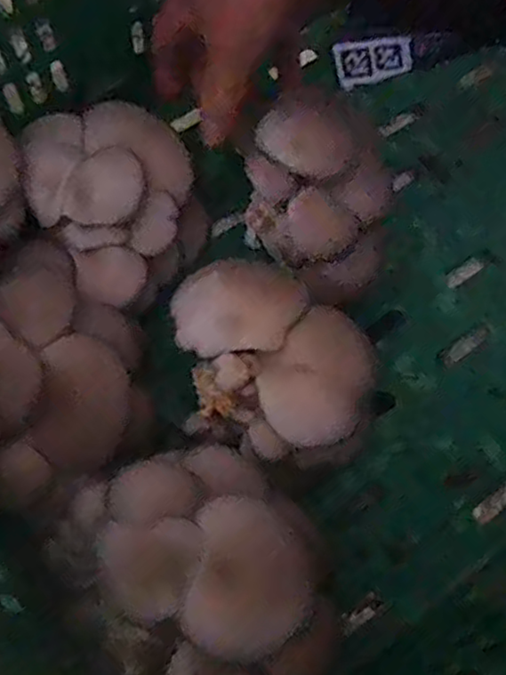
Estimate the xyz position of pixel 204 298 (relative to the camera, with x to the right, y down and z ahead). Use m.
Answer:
(-0.025, -0.020, 0.345)

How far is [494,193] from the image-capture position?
1.512ft

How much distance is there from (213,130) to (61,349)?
0.15 meters

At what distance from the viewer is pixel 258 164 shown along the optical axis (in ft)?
1.14

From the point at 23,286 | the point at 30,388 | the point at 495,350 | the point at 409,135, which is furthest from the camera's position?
the point at 409,135

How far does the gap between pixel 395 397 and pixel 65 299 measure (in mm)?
201

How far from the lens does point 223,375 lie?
328mm

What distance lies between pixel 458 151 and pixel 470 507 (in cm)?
24.5

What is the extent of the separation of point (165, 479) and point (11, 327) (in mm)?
114

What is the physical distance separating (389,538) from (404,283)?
160mm

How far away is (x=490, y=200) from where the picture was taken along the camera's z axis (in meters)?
0.46

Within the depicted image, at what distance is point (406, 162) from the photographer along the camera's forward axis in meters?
0.47

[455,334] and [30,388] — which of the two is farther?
[455,334]

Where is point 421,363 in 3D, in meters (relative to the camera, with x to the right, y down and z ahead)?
(0.106, 0.016, 0.417)

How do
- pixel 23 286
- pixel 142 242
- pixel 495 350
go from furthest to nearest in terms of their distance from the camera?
pixel 495 350 > pixel 142 242 > pixel 23 286

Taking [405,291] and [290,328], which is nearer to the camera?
[290,328]

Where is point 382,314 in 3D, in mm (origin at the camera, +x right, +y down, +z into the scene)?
(83, -15, 426)

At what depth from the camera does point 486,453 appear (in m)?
0.40

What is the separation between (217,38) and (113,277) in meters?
0.14

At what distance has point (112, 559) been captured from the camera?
0.26 metres

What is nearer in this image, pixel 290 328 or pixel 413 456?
pixel 290 328

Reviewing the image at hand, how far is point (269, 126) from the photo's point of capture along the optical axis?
34.9cm

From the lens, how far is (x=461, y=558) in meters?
0.37
